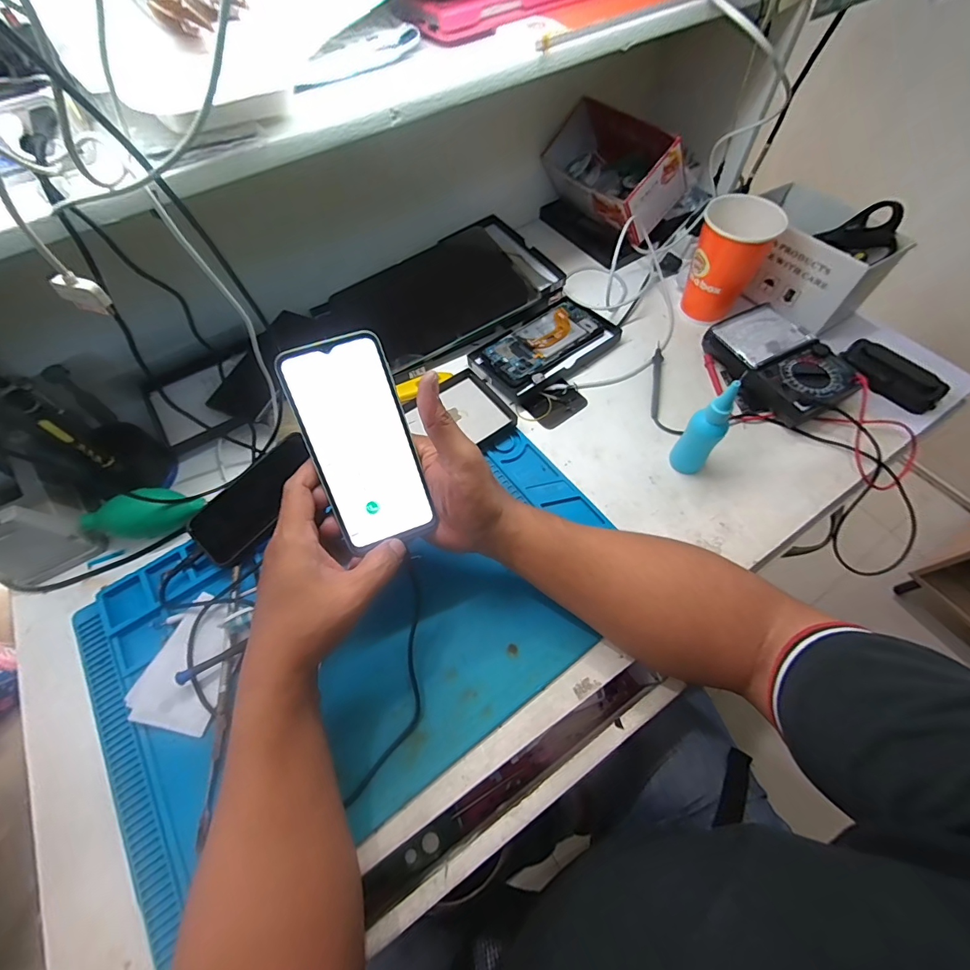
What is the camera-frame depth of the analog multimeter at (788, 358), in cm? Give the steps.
Edges: (712, 325), (833, 408)
True size parallel to the image plane: about 17.4 cm
Size in the image = sqrt((833 - 712)^2 + (408 - 325)^2) = 147 px
Focal length: about 430 px
Depth = focal length * true size / size in the image = 430 * 17.4 / 147 = 50.9 cm
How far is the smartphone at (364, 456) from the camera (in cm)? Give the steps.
Edges: (323, 341), (389, 540)
True size parallel to the image plane: about 16.3 cm
Size in the image = sqrt((389 - 323)^2 + (540 - 341)^2) = 210 px
Depth = focal length * true size / size in the image = 430 * 16.3 / 210 = 33.4 cm
